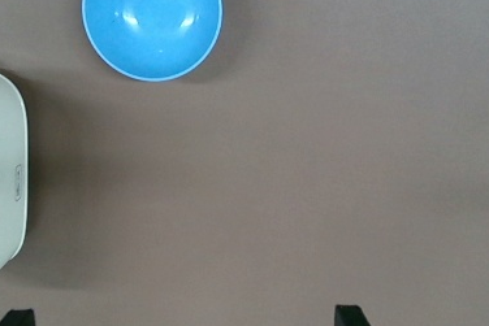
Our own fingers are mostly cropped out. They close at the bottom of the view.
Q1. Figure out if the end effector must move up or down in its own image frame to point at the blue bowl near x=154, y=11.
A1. The gripper should go up.

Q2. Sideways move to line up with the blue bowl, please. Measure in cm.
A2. It's 5.9 cm left.

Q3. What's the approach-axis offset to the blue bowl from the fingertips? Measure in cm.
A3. It's 37.3 cm.

